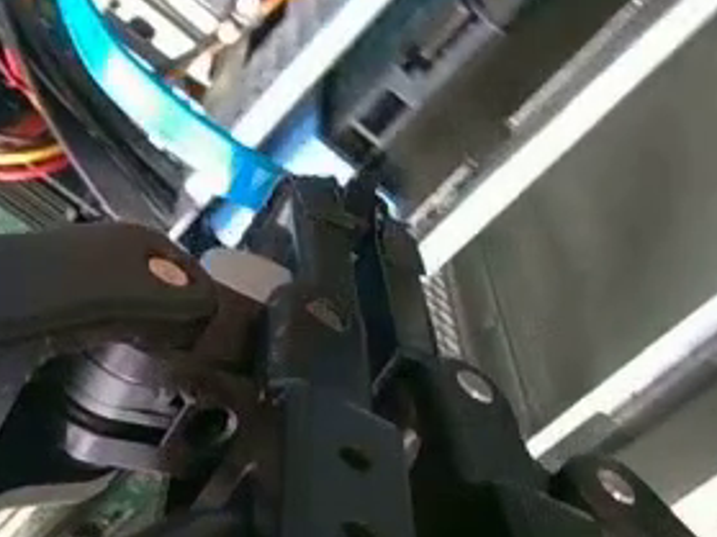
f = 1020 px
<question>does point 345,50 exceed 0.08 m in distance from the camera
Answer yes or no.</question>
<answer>yes</answer>
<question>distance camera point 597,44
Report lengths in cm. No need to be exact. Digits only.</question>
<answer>17</answer>
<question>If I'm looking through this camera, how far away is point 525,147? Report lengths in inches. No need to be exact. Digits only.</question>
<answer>7</answer>
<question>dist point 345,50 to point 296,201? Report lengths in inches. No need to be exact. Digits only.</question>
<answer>2</answer>
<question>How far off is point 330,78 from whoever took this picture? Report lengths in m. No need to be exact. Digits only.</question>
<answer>0.18</answer>
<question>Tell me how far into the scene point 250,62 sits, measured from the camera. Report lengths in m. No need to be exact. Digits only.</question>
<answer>0.22</answer>
